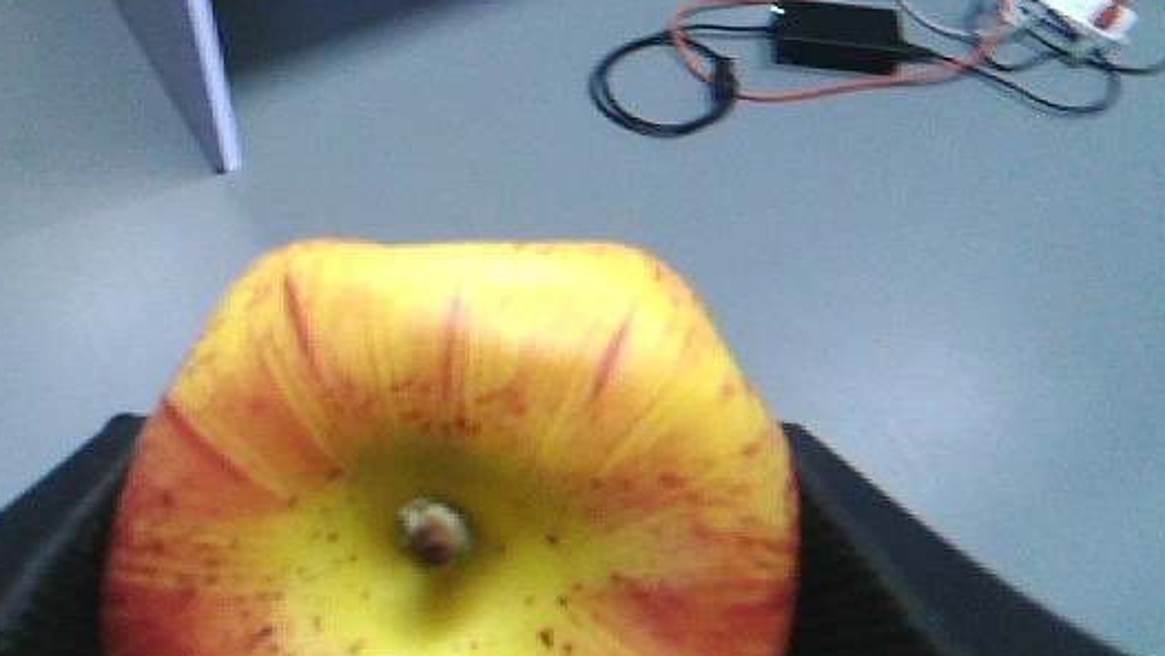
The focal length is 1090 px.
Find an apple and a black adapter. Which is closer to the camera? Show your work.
Apple: at (452, 530), depth ~ 9.7 cm
Black adapter: at (831, 36), depth ~ 155.7 cm
Comparison: 9.7 < 155.7
Closer to the camera: apple
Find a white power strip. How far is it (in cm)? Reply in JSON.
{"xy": [1093, 14], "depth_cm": 164.0}
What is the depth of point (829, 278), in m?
1.370
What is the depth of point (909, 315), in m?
1.344
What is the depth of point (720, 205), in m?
1.428
